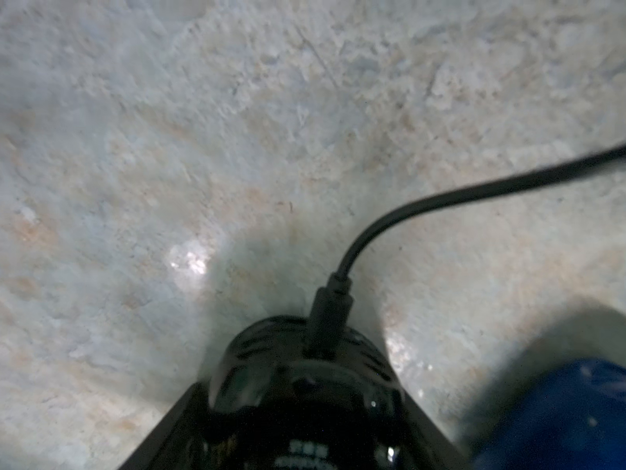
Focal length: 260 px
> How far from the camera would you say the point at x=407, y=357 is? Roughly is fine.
Approximately 9 cm.
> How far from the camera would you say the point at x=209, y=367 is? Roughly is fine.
Approximately 9 cm.
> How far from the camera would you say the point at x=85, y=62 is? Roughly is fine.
Approximately 6 cm.
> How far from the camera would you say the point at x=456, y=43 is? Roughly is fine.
Approximately 7 cm.
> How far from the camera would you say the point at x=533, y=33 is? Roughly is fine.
Approximately 7 cm.
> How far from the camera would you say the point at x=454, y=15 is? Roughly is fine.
Approximately 7 cm.
